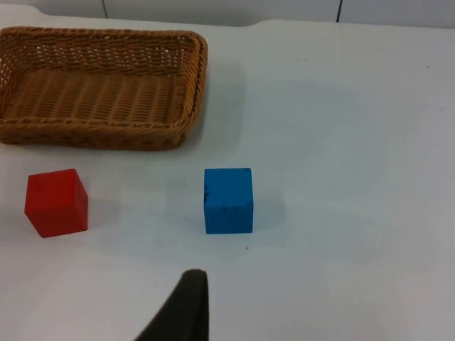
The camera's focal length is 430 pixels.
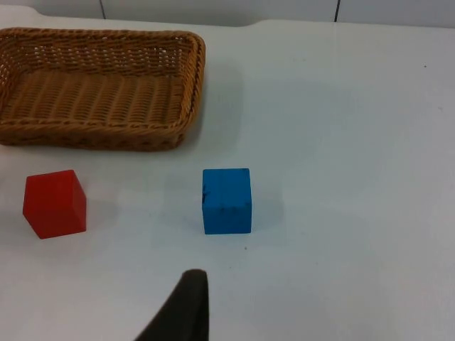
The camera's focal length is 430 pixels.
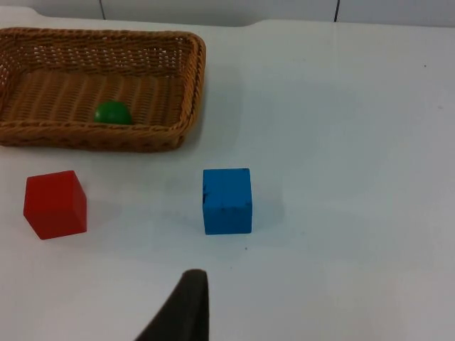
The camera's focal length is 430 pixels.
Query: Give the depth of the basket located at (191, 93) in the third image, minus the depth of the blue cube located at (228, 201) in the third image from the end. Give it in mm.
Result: 92mm
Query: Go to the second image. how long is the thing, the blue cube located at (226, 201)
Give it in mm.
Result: Roughly 69mm
